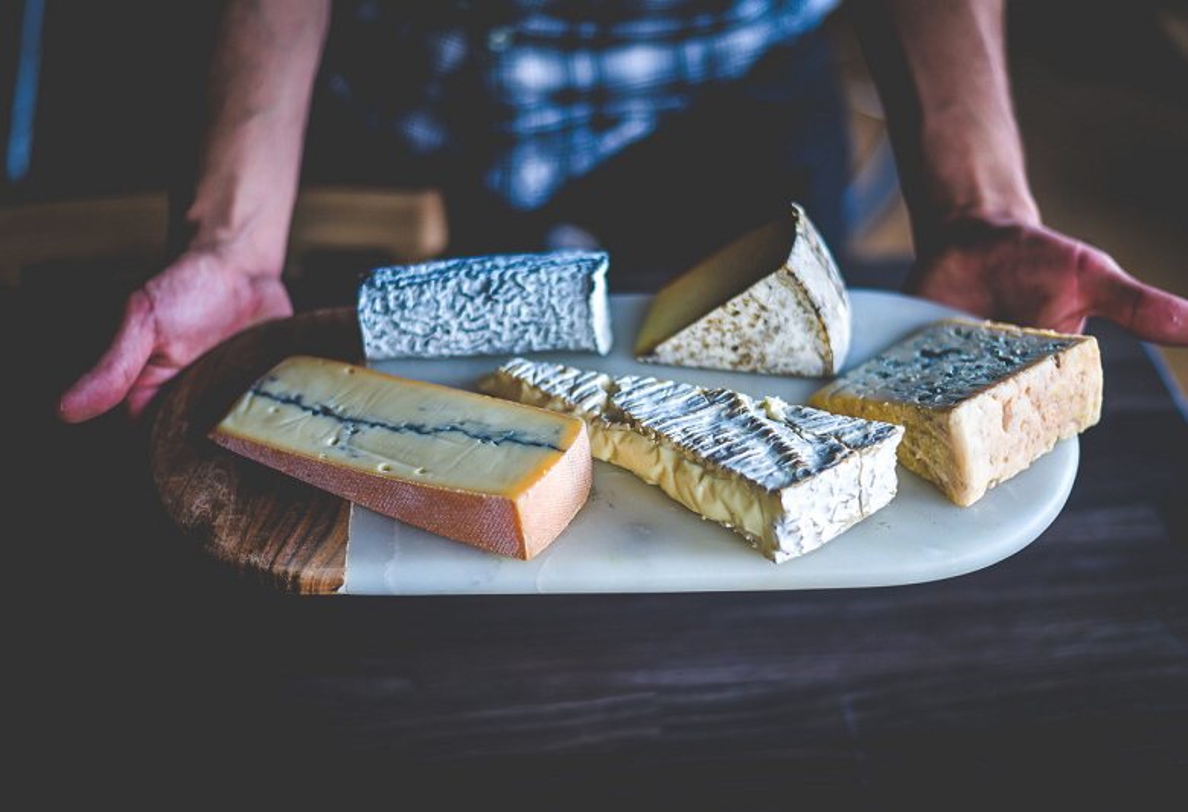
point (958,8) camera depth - 20 inches.
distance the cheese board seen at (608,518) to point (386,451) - 4 inches.
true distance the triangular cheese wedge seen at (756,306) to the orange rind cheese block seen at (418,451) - 7 inches.
